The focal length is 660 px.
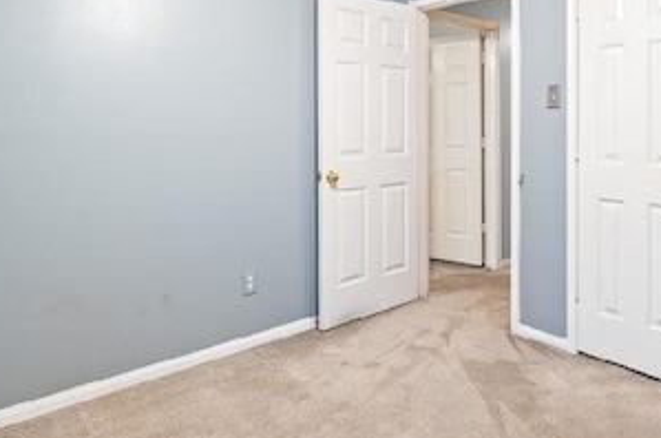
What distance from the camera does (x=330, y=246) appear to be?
373 centimetres

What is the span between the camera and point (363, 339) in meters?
3.60

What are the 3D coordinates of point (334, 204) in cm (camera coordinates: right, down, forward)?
(4, -9, 372)

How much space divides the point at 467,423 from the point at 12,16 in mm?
2424

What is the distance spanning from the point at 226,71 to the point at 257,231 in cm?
84

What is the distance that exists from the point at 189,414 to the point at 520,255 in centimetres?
179

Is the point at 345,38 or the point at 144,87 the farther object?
the point at 345,38

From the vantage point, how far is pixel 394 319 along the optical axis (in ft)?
12.8

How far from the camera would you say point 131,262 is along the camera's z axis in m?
3.11

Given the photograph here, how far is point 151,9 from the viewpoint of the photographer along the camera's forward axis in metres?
3.03

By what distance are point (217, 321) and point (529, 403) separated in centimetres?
153

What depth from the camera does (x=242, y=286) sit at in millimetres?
3498

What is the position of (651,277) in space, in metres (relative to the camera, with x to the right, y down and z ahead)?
(1.46, 0.26, 2.93)

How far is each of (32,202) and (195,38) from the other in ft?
3.38

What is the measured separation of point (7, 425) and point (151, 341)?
619mm

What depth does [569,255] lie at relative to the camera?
3.24 meters

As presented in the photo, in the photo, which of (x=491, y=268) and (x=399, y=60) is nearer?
(x=399, y=60)

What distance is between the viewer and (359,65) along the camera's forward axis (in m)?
3.73

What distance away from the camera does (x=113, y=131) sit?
3.00 m

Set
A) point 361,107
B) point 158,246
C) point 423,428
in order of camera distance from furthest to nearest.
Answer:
1. point 361,107
2. point 158,246
3. point 423,428

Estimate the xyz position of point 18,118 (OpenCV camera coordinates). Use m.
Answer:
(-1.24, -0.42, 2.75)

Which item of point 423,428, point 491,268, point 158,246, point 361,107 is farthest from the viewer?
point 491,268

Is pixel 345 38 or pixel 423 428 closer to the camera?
pixel 423 428
